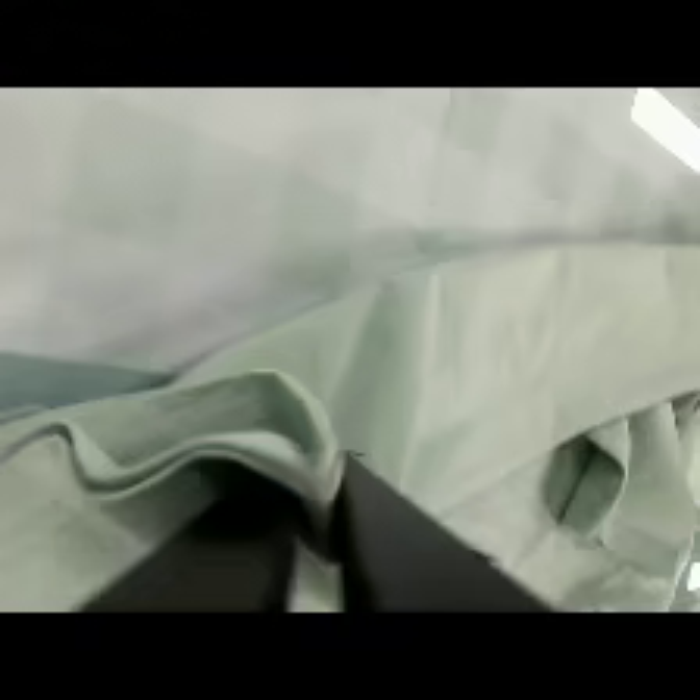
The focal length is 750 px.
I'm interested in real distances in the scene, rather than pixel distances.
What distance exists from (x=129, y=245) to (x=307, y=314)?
79 millimetres

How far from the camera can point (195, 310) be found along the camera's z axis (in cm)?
25.9

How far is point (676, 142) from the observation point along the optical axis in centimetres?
48.5

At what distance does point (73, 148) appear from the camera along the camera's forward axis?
0.727 feet

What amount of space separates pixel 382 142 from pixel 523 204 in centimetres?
10.7

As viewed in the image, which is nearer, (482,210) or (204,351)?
(204,351)

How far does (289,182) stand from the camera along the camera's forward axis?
27.8 centimetres

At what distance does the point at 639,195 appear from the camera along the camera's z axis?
0.463m

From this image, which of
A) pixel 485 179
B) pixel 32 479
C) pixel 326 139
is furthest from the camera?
pixel 485 179

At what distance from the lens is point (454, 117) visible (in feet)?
1.094

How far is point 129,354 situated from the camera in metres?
0.245

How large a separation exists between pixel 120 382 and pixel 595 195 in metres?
0.304

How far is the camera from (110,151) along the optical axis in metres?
0.229

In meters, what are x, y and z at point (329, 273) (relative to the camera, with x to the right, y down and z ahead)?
(0.001, -0.035, 0.299)

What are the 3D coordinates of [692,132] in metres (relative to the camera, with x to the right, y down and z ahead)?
(0.243, -0.152, 0.498)

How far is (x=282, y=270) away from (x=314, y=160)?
4.3 centimetres

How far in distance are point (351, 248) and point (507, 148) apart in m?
0.113

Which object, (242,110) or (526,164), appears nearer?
(242,110)

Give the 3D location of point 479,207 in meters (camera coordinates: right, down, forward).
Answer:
(0.073, -0.073, 0.357)

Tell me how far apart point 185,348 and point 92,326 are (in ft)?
0.117

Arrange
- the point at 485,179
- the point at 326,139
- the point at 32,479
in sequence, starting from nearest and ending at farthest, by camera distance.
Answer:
the point at 32,479
the point at 326,139
the point at 485,179

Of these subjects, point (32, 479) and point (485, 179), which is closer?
point (32, 479)

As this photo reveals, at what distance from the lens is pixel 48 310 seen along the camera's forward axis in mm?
224
